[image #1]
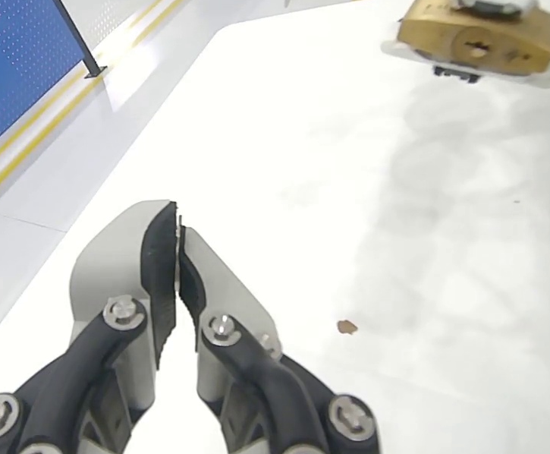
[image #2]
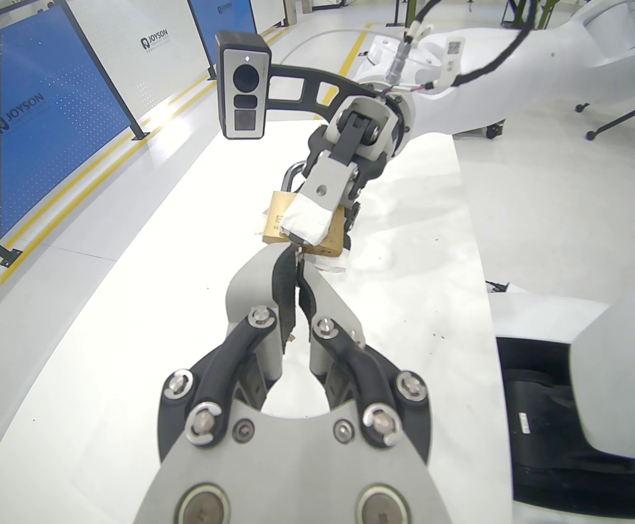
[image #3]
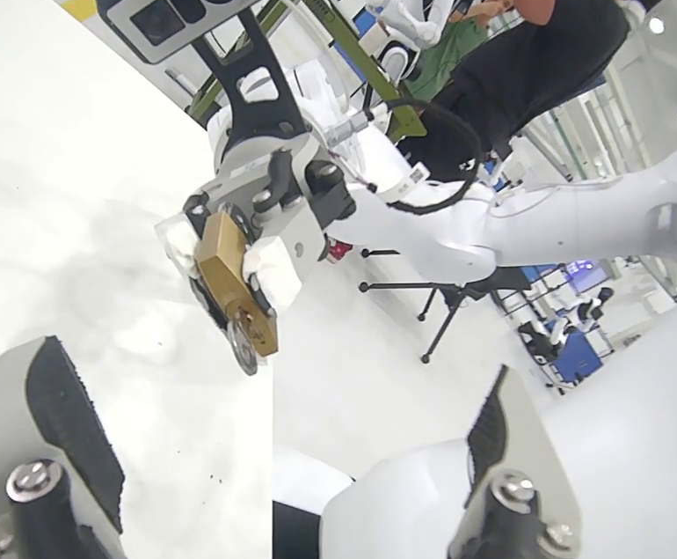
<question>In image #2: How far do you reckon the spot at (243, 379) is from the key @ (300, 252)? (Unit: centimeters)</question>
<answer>Roughly 7 cm.</answer>
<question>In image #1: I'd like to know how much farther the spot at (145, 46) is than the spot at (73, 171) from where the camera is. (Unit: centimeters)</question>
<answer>The spot at (145, 46) is 82 cm farther back.</answer>
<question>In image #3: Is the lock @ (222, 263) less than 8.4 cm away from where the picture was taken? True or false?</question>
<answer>False</answer>
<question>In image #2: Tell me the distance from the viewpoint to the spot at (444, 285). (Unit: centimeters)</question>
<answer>About 31 cm from the camera.</answer>
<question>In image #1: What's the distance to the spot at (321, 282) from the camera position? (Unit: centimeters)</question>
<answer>Close to 32 cm.</answer>
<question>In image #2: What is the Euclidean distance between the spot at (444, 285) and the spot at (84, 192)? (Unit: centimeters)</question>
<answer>Looks like 244 cm.</answer>
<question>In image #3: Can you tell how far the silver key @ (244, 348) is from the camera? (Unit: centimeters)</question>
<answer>14 cm or so.</answer>
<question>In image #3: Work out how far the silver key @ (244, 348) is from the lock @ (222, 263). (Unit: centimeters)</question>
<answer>About 3 cm, straight-line.</answer>
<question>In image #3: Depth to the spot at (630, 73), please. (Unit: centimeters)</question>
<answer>I'd say 538 cm.</answer>
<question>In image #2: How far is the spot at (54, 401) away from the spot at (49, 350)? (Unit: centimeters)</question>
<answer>115 cm or so.</answer>
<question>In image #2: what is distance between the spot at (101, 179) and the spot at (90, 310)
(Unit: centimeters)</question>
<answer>Roughly 208 cm.</answer>
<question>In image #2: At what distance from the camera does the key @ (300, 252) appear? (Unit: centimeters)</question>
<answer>Maybe 13 cm.</answer>
